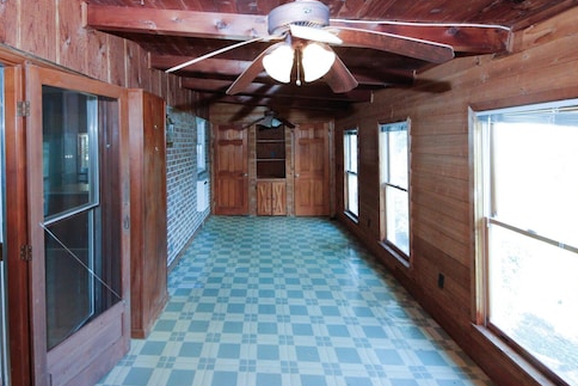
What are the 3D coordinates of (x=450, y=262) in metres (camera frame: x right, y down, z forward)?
(1.32, 0.56, 2.88)

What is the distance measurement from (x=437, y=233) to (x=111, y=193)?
263 cm

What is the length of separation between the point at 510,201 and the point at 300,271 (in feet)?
8.80

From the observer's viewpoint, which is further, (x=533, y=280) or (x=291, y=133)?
(x=291, y=133)

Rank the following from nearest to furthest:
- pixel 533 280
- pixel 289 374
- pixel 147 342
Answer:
pixel 533 280 → pixel 289 374 → pixel 147 342

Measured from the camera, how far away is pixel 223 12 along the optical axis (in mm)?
2087

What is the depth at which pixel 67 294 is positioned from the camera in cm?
231

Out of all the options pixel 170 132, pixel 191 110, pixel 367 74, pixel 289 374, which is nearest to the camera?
pixel 289 374

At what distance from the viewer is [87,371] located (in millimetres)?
2371

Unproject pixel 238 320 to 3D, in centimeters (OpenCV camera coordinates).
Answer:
(-44, 113, 325)

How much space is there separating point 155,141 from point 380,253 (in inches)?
121

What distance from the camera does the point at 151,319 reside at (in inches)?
124

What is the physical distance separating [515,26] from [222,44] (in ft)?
6.99

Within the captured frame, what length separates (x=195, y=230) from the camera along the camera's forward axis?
6.13m

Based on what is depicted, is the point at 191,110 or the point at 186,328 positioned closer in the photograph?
the point at 186,328

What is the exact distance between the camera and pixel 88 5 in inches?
84.0

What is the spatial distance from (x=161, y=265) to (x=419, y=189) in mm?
2554

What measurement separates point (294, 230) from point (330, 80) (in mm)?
4634

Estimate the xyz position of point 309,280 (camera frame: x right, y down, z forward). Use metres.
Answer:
(0.25, 1.00, 4.16)

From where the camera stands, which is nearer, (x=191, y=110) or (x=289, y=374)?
(x=289, y=374)

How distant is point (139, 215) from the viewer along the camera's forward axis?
2.87 m

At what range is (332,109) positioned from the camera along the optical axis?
6462 millimetres

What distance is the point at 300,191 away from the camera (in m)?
7.70
